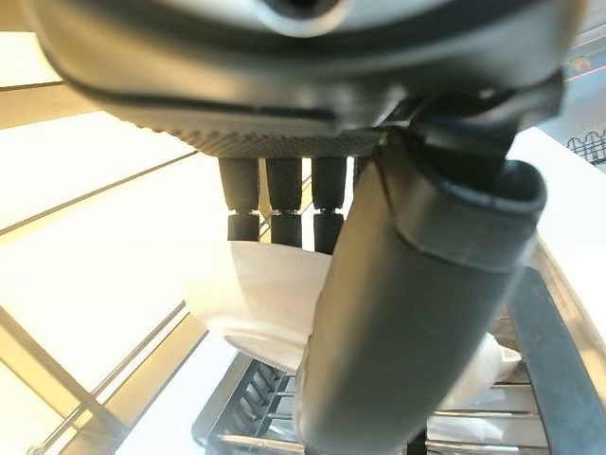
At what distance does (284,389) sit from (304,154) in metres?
0.44

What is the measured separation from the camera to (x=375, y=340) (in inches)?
2.75

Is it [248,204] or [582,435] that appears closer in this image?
[248,204]

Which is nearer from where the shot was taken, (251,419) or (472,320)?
(472,320)

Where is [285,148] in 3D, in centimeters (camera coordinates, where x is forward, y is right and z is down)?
(7.9, -0.8, -2.6)

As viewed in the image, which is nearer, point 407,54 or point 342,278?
point 407,54

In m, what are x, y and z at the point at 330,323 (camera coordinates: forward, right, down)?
(0.079, 0.005, 0.023)

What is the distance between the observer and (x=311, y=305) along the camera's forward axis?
103 millimetres

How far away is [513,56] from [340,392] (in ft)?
0.28

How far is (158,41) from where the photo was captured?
42 mm

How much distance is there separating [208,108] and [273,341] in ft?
0.28

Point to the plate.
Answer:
[251, 295]

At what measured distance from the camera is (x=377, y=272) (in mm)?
62

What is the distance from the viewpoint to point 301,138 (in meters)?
0.07

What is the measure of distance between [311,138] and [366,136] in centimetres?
1.5

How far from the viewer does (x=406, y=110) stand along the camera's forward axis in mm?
54

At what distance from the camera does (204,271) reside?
111 millimetres

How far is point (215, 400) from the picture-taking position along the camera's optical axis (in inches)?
15.08
